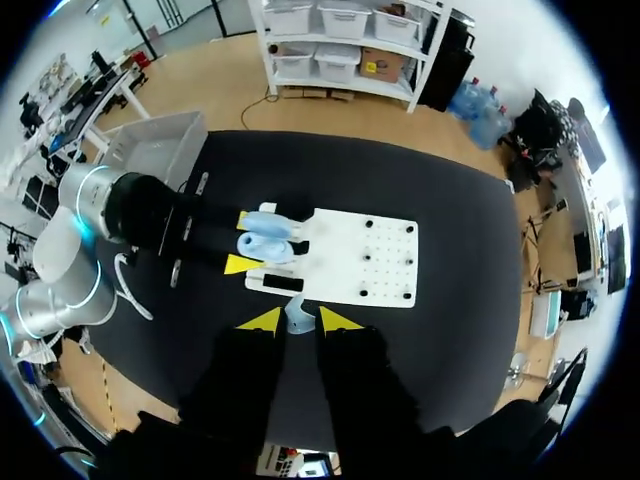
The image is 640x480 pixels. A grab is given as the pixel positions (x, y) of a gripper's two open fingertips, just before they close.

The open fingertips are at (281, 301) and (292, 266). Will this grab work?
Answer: Yes

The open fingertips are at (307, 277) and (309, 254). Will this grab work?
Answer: No

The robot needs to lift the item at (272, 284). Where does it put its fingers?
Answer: [[282, 295], [286, 271]]

